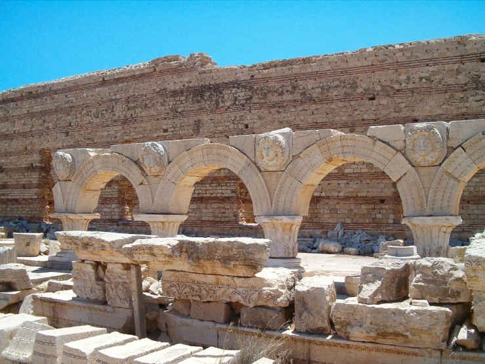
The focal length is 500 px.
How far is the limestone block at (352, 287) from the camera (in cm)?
657.8
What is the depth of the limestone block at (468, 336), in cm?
452.0
